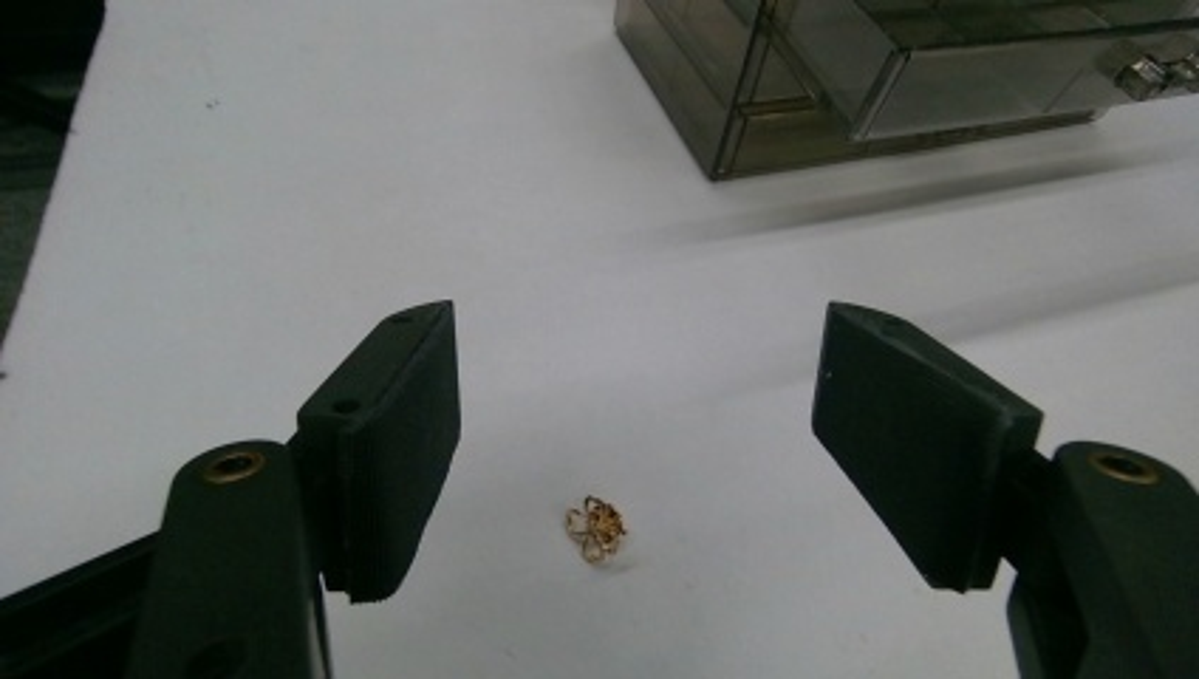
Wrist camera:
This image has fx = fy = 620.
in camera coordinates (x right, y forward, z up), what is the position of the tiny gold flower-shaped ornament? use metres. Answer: (-0.001, 0.177, -0.054)
